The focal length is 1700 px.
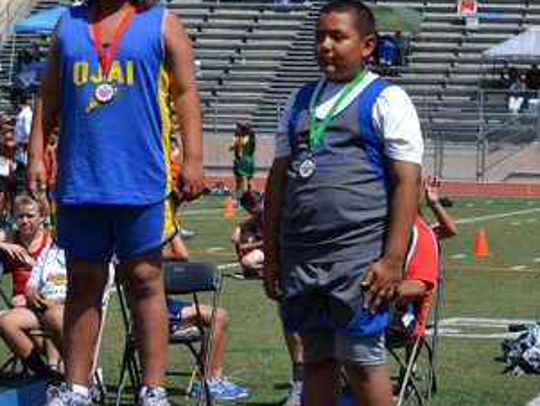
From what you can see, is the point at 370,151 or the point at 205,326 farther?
the point at 205,326

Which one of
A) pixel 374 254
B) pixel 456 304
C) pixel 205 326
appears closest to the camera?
pixel 374 254

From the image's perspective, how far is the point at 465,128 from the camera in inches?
1502

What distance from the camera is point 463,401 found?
10908 millimetres

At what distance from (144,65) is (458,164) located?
32.1 m

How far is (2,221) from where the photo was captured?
24.4 metres

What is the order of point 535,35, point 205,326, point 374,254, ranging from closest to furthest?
point 374,254, point 205,326, point 535,35

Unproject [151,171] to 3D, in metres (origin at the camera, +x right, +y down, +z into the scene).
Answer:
(-0.44, -0.12, 6.27)

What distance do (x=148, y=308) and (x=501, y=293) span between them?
11780 millimetres

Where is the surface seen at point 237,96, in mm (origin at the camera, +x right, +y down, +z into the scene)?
(-851, -2813, 44709)

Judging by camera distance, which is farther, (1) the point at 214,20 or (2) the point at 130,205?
(1) the point at 214,20

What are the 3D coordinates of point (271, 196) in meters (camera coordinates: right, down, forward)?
(0.01, -0.02, 6.05)

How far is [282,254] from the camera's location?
5.98 metres

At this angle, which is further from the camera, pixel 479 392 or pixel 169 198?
pixel 479 392

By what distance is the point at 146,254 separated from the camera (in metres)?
6.37

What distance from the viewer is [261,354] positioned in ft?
42.4

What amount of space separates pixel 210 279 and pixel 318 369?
4.34 metres

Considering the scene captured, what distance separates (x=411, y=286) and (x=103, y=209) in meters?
2.91

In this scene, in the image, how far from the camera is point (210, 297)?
16791 millimetres

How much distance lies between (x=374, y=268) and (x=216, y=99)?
128 ft

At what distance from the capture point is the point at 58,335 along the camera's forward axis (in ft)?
32.0

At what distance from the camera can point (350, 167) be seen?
585 centimetres

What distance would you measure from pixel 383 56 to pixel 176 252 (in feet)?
114
